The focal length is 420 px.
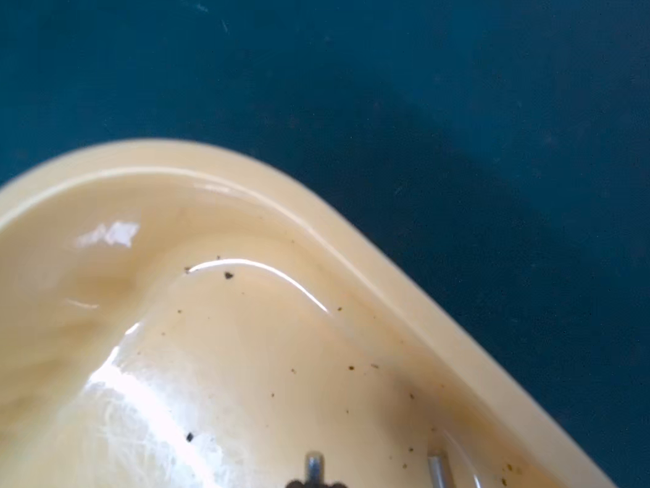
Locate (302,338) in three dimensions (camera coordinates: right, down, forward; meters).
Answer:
(-0.008, 0.029, 0.135)

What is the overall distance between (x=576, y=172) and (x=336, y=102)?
0.269 ft

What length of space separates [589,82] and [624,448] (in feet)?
0.365

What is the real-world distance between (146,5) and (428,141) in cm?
10.6

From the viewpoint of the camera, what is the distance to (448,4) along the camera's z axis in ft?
0.488

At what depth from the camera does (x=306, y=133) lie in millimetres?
143

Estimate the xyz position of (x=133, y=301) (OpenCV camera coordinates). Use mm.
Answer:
(-61, 17, 127)

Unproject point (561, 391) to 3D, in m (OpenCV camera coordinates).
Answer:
(0.076, 0.045, 0.136)

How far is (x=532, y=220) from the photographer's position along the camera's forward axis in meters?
0.143

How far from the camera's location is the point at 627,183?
14.5 centimetres

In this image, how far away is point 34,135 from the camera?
14.0 cm

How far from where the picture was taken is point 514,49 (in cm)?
14.8

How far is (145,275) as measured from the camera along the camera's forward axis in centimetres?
12.4

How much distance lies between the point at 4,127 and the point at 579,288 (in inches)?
7.94

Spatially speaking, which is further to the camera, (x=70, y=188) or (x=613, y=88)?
(x=613, y=88)

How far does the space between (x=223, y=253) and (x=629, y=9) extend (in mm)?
154

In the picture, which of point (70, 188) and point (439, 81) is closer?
point (70, 188)

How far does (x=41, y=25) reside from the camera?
144 mm

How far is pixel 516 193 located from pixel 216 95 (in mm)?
105

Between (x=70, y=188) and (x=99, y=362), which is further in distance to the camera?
(x=99, y=362)

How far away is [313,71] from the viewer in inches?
5.72
